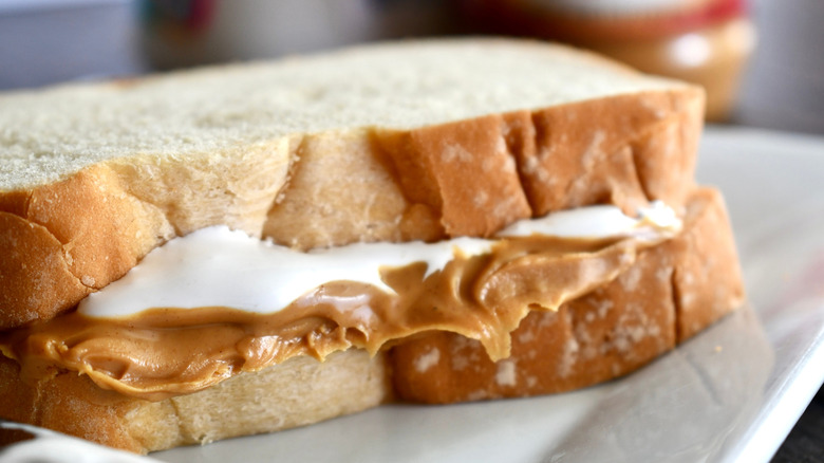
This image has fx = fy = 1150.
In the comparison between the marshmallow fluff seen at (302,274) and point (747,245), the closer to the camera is the marshmallow fluff seen at (302,274).
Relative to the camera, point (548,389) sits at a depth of 7.7 in.
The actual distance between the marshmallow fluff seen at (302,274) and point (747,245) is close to 4.6 in.
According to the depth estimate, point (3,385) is 6.9 in from the camera.
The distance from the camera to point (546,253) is 7.5 in.
